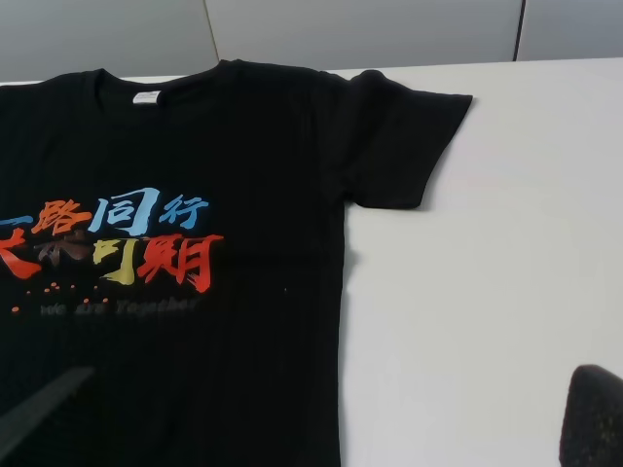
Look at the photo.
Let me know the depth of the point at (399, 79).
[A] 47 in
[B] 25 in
[B] 25 in
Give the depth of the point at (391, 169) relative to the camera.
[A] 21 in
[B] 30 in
[A] 21 in
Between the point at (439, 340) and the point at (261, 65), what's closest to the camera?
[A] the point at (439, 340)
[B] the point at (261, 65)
[A] the point at (439, 340)
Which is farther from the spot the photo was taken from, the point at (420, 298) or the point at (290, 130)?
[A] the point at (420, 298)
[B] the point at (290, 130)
[B] the point at (290, 130)
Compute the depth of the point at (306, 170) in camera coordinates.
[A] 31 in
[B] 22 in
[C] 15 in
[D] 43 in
[B] 22 in
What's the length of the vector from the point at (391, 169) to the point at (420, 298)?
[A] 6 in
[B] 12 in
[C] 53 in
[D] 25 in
[A] 6 in
